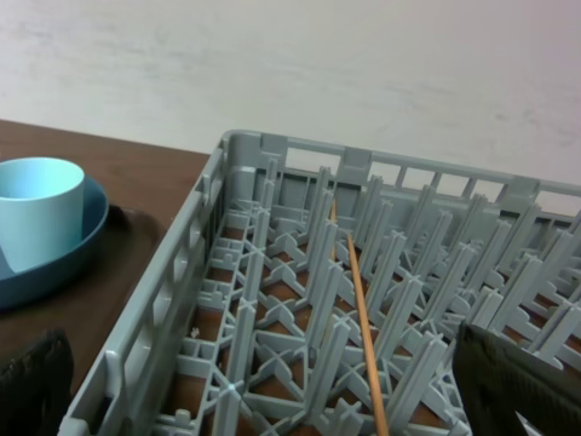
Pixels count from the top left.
distance from fingertips to the grey rack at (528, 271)	31 cm.
sideways offset of the light blue cup from fingertips	Left: 17 cm.
forward gap from the jaw tips along the tool axis to the light blue cup	18 cm.
